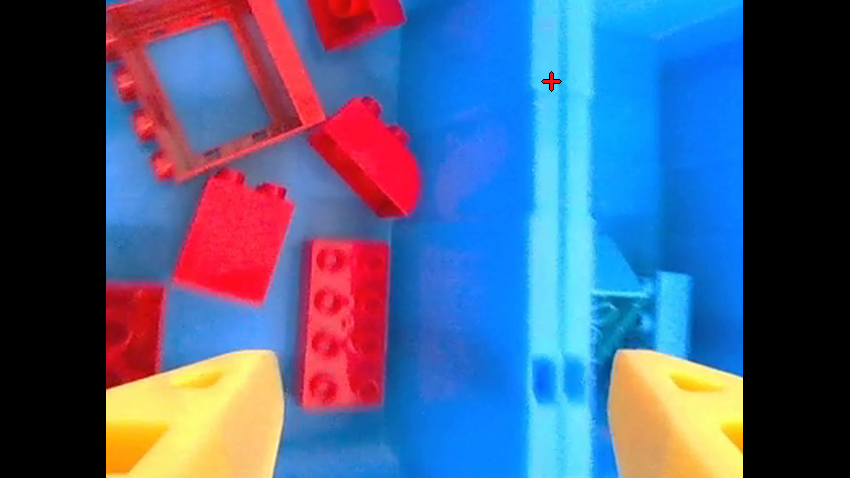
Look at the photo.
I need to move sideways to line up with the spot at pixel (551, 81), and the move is 0.032m right.
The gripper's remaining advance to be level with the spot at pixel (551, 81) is 0.111m.
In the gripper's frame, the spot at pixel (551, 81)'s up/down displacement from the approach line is 0.007m up.
